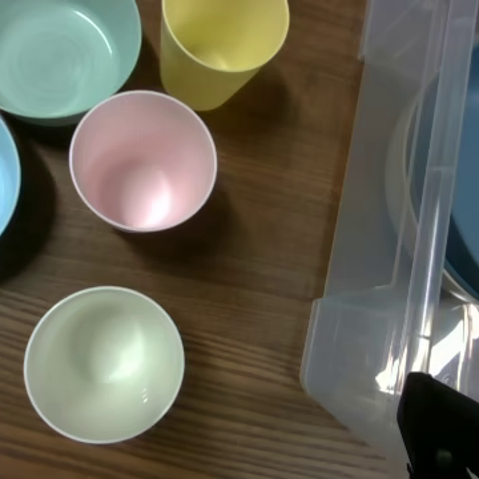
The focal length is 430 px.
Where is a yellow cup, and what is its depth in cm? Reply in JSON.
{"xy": [222, 33], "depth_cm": 31.3}
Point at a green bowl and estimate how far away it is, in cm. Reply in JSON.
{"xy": [41, 53], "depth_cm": 30.4}
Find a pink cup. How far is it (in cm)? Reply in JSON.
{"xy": [143, 147], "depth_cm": 28.7}
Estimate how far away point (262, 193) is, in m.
0.327
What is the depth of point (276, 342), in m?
0.315
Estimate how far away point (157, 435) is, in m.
0.291
